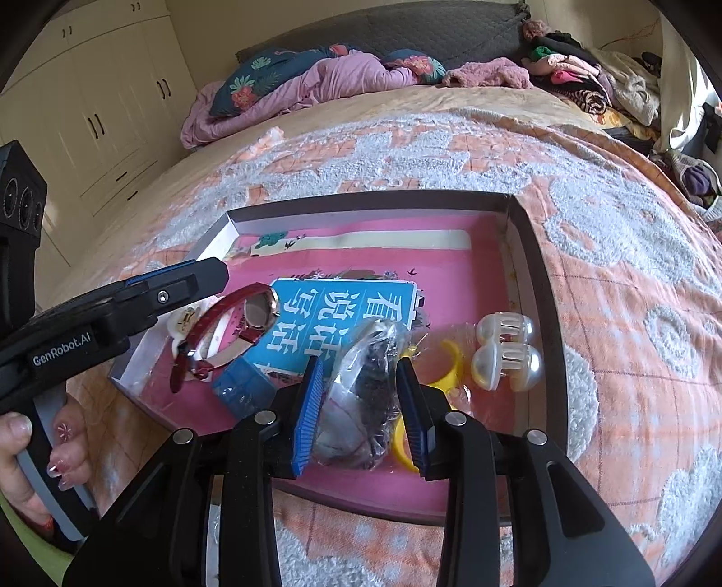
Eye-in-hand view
The range from the camera to the surface at x=315, y=393 is 9.8 cm.
The range from the camera to the surface at x=361, y=93 is 109.0 cm.
The range from the camera to the surface at x=511, y=205 is 19.4 cm.
The range from the camera to the surface at x=505, y=344 is 12.0 cm.
The range from the camera to the surface at x=173, y=183 is 79.9 cm.
